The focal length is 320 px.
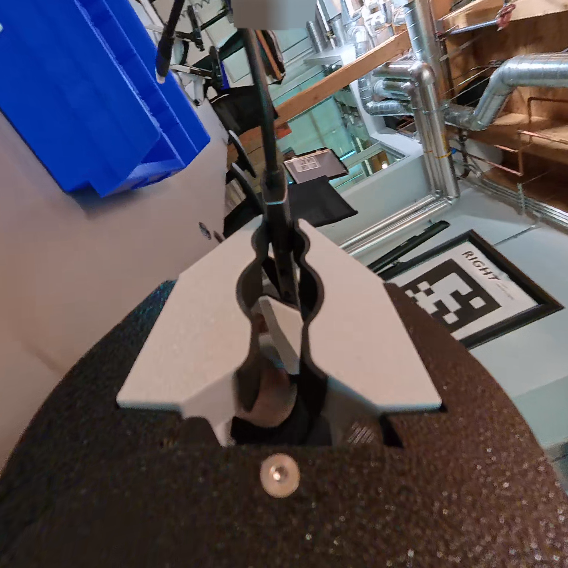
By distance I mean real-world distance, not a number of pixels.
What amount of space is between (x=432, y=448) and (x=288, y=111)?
409.9cm

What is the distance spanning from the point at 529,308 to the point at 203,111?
4.169ft

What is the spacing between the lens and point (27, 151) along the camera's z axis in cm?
24.9

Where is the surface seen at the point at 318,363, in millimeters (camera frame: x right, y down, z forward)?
(8, 17, 74)

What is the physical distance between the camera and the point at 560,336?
8.279ft

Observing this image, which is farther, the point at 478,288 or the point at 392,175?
the point at 392,175

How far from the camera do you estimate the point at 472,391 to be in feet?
0.228

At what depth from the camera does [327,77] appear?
11.317ft

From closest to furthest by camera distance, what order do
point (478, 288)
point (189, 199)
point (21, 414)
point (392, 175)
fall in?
1. point (21, 414)
2. point (189, 199)
3. point (478, 288)
4. point (392, 175)

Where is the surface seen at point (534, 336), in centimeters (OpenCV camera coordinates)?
(199.2, 39.3, 262.7)

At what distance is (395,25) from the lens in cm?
348.0

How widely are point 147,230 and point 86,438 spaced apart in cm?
35.0

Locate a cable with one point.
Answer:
[263,103]

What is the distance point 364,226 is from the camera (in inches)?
173.42

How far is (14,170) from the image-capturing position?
0.757 feet

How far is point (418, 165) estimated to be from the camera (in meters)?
3.983

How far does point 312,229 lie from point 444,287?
64.9 cm

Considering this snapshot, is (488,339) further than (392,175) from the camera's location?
No
